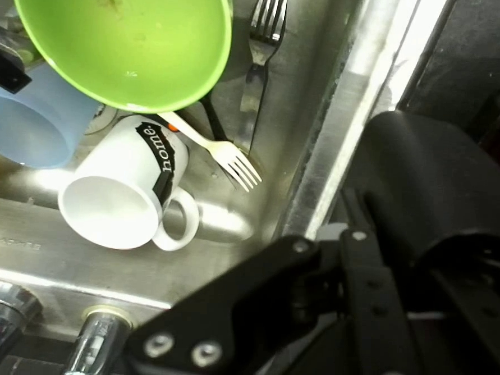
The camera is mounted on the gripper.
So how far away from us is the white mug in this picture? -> 36.5 centimetres.
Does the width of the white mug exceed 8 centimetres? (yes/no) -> Yes.
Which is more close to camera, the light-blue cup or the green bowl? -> The green bowl.
